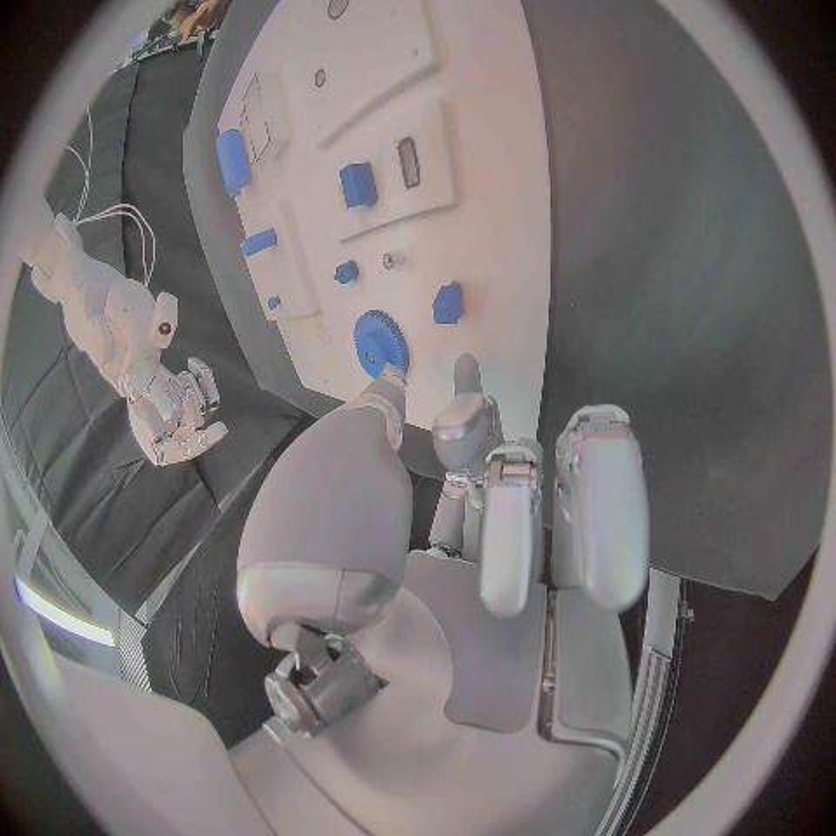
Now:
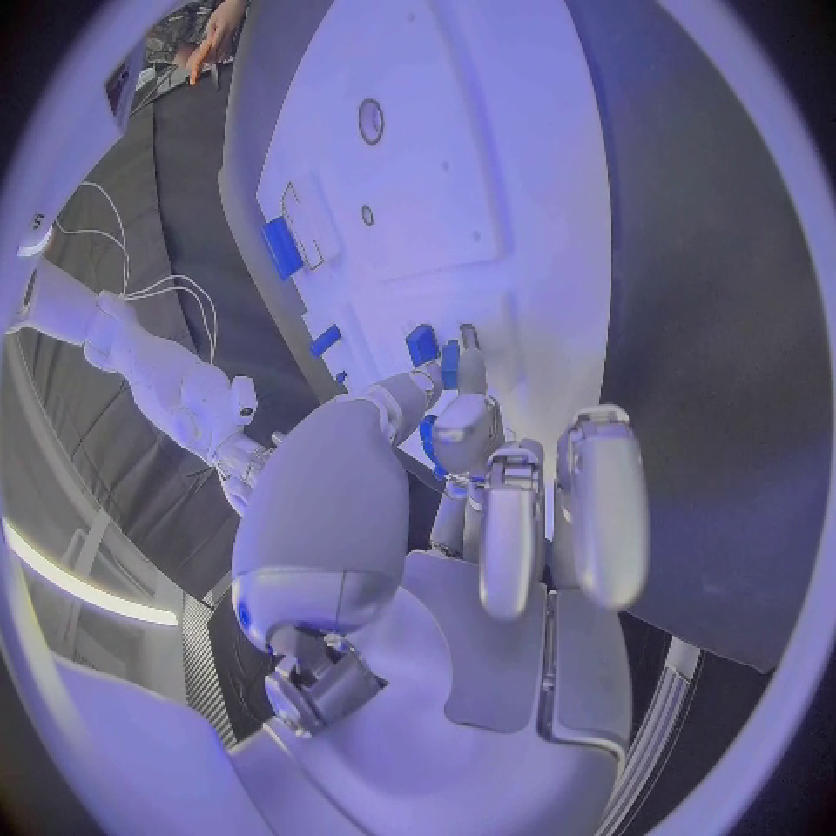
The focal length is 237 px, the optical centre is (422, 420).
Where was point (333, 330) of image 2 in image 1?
[269, 233]
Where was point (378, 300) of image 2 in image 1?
[318, 170]
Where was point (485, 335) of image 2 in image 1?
[424, 148]
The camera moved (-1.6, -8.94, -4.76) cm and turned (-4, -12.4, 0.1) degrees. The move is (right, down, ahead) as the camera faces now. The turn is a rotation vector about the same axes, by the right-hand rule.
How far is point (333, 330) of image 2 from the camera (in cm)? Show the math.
Same point in image 1: (269, 233)
Lens distortion: too large to triangulate
Depth by eye ≈ 25.8 cm
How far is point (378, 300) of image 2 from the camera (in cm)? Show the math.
Same point in image 1: (318, 170)
Lens distortion: too large to triangulate
Depth by eye ≈ 19.0 cm
